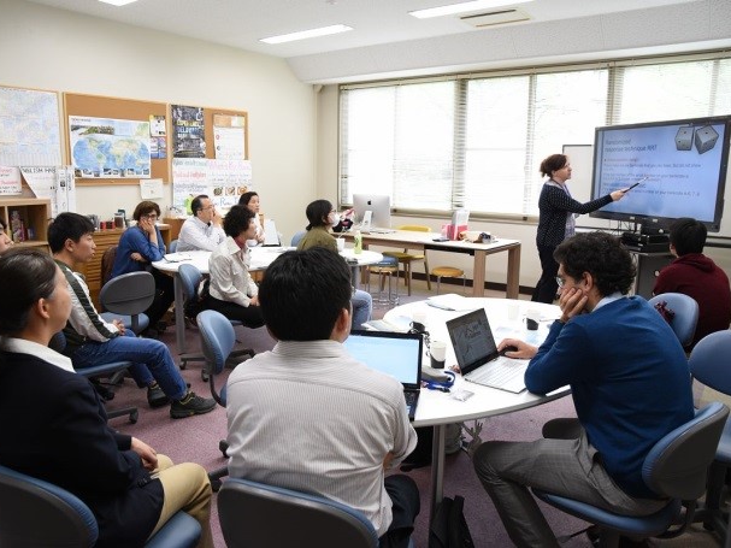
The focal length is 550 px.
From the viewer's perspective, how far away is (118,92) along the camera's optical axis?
571 cm

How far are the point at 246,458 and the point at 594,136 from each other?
5.79 meters

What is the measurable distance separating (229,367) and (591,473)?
296cm

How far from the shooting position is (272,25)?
19.1 ft

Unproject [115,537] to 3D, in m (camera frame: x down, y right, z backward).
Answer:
(0.67, -0.63, -1.38)

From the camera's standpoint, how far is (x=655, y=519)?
1.68 m

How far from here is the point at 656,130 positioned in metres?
5.14

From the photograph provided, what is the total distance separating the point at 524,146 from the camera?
21.6 ft

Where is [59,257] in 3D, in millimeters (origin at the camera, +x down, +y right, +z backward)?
(-88, -1604, -2859)

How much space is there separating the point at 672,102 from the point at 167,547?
6054 mm

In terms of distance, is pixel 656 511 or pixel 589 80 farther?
pixel 589 80

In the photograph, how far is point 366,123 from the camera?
784cm

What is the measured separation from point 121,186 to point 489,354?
192 inches

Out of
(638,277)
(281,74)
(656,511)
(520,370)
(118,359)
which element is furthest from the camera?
(281,74)

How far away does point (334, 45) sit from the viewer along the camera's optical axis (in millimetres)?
6740

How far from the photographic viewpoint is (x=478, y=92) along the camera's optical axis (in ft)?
22.4

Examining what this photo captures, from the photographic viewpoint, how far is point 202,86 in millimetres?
6554

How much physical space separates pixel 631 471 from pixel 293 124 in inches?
275

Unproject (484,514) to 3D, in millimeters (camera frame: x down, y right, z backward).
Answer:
(1051, 520, -2420)

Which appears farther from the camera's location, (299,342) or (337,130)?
(337,130)

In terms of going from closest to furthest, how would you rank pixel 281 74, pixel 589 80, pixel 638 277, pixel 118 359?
pixel 118 359
pixel 638 277
pixel 589 80
pixel 281 74

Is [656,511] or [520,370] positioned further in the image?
[520,370]

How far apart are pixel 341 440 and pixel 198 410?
240 cm
